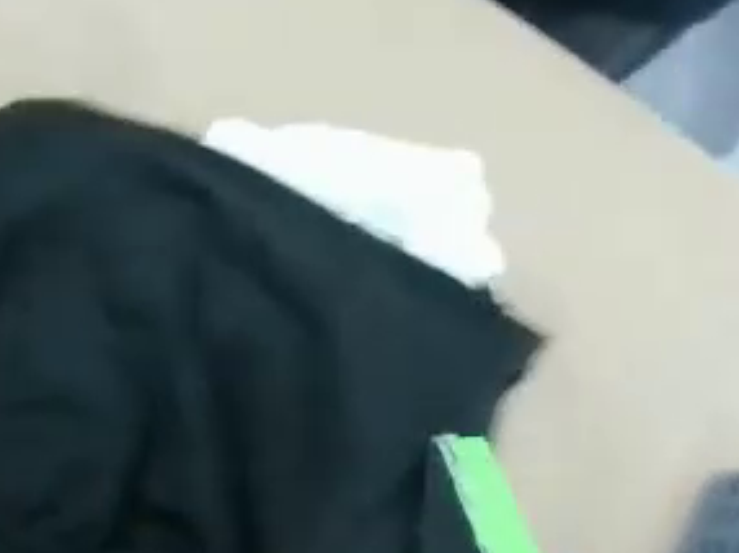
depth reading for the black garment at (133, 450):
26 cm
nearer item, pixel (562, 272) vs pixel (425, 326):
pixel (425, 326)
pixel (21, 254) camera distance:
27 cm
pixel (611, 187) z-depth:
42 cm
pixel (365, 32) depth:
39 cm
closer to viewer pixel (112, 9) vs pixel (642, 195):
pixel (112, 9)
